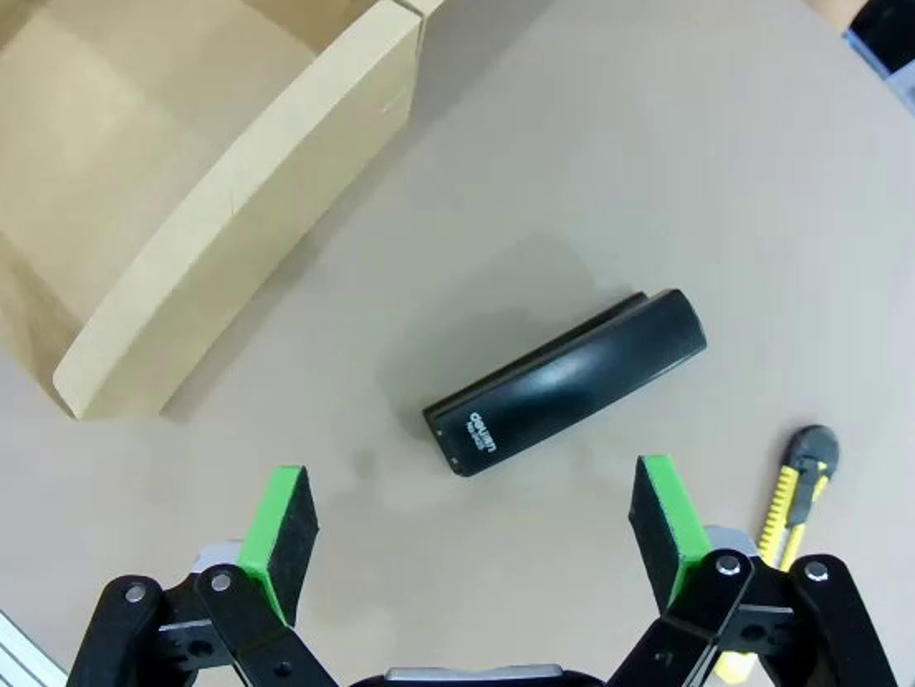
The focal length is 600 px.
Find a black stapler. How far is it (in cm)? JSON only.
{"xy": [570, 384], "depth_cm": 22.6}
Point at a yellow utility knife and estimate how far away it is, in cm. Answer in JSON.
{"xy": [793, 489], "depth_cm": 27.0}
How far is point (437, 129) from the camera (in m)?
0.279
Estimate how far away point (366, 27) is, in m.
0.189
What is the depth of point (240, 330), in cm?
25.1
